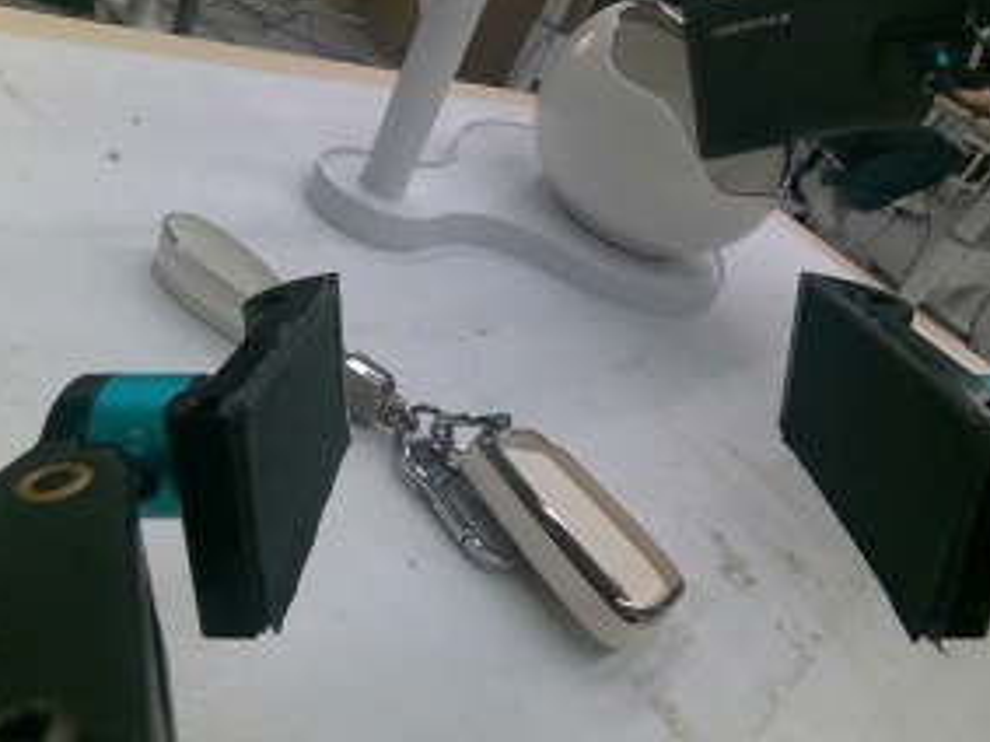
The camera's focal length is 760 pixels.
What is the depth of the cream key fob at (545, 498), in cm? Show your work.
Physical span ~ 6.5 cm
Edges: (488, 431), (652, 623)
Span in the image = sqrt((652 - 488)**2 + (623 - 431)**2) = 253 px
Distance = focal length * physical span / span in the image = 760 * 6.5 / 253 = 19.5 cm
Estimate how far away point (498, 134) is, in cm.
44.4
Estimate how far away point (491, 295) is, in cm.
31.6
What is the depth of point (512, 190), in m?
0.382
